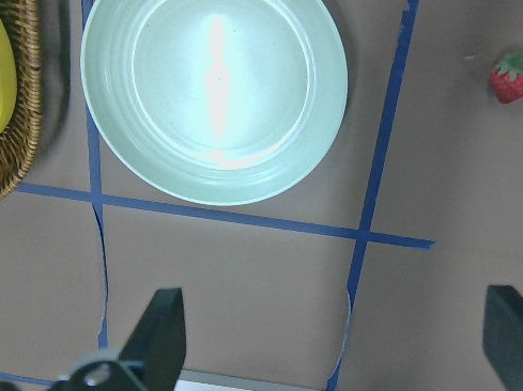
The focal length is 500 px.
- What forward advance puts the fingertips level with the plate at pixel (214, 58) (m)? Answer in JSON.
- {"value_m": 0.235}
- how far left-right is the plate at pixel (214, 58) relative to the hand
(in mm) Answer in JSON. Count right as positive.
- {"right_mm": -79}
